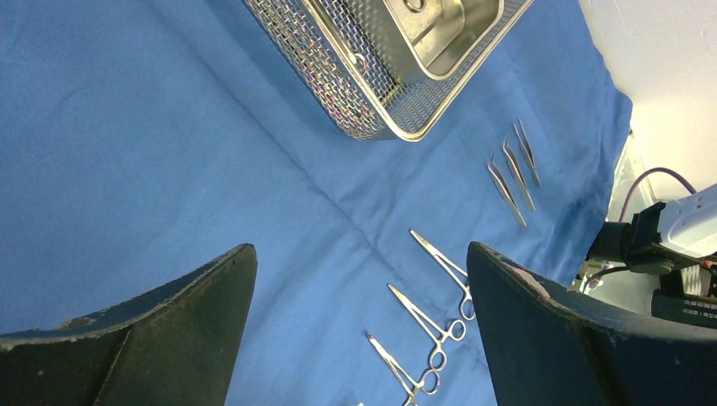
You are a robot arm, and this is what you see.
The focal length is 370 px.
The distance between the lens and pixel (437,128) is 15.1 inches.
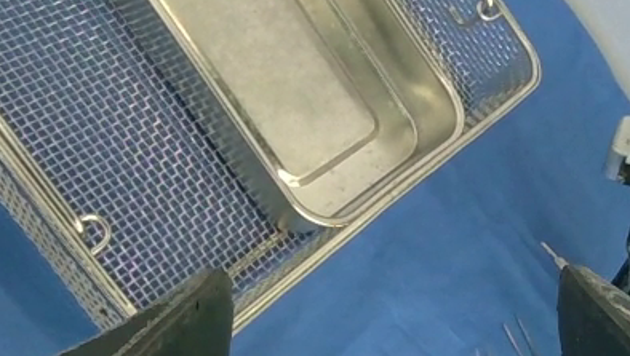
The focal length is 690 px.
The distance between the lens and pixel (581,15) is 26.5 inches.
